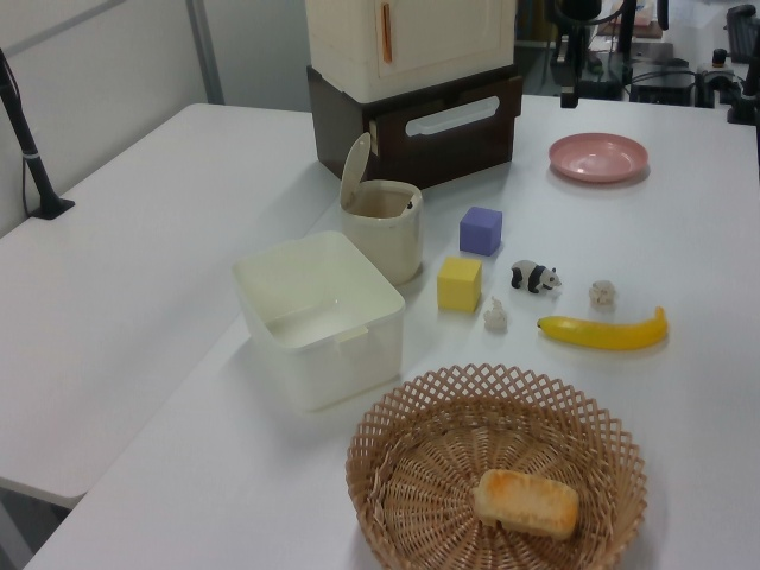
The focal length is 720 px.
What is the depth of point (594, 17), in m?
0.923
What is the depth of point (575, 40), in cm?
94.2
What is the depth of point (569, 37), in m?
0.930
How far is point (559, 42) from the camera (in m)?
0.938
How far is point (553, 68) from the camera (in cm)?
94.6
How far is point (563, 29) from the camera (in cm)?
93.0
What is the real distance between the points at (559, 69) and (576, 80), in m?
0.052
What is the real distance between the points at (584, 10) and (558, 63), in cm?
7.0
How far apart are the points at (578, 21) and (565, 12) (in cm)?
2.1
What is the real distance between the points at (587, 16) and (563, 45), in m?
0.045
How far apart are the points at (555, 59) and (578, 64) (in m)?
0.054
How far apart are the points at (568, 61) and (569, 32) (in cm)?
3.7
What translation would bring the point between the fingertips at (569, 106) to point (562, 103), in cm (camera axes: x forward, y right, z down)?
-0.5, -1.1, -0.2
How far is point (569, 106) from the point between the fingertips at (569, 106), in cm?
1.3
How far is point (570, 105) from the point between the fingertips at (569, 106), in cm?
1.6
